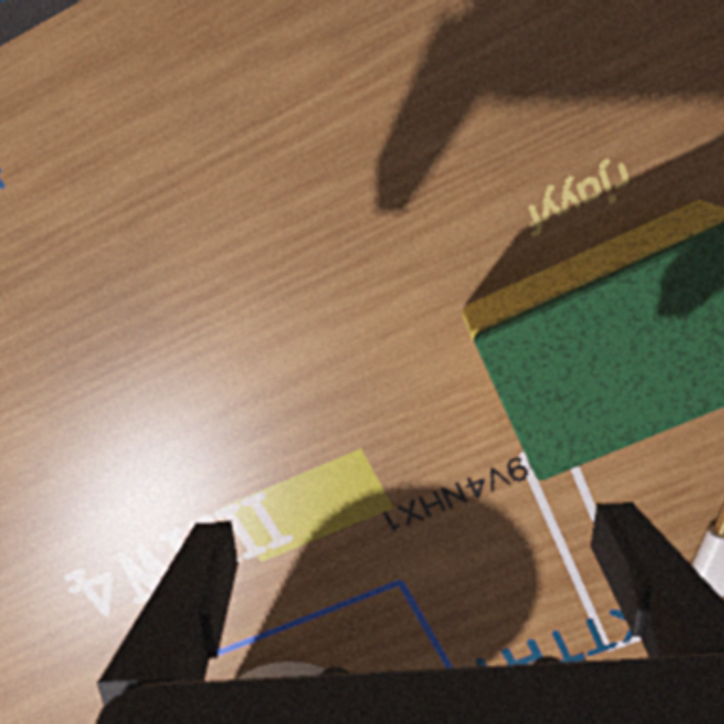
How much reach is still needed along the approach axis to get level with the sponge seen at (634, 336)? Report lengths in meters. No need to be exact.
0.05
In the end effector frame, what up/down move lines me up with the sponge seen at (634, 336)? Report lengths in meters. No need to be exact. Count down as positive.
-0.03
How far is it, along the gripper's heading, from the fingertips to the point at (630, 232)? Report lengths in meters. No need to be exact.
0.08
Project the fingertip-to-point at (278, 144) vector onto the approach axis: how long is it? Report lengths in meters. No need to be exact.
0.09
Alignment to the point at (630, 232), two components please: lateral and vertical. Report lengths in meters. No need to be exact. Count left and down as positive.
[-0.08, -0.05]
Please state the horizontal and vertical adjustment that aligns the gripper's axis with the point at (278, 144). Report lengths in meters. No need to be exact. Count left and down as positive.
[0.04, -0.08]
